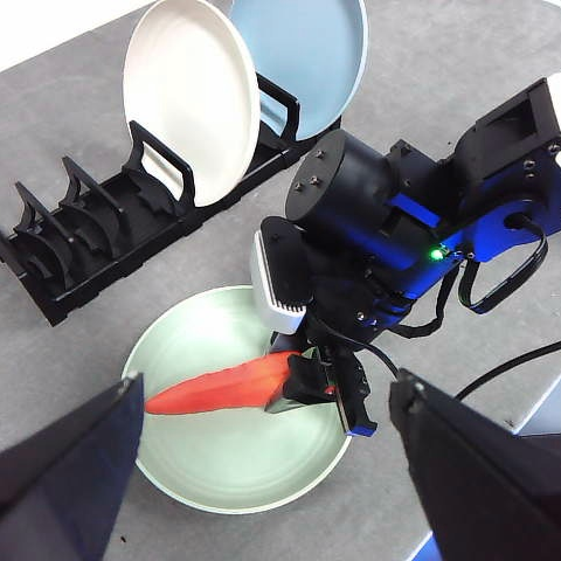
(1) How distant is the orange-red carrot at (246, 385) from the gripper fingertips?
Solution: That's about 11.0 inches.
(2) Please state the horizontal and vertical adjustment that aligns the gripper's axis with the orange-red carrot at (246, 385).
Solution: Shift 0.7 inches to the left and 5.7 inches down.
